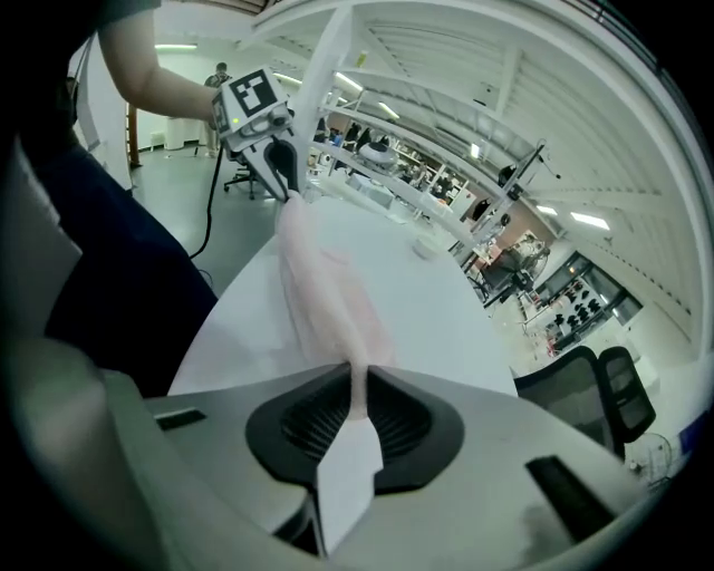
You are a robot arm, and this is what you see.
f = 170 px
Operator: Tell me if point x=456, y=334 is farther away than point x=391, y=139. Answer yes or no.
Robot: No.
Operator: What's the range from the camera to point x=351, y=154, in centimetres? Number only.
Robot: 164.7
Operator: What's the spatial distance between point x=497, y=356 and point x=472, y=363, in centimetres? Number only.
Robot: 14.0
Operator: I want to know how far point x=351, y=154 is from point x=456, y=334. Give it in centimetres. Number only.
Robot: 202.8
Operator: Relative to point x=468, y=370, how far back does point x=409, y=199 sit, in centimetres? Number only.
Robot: 99.6
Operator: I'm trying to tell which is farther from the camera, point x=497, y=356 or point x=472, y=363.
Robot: point x=497, y=356
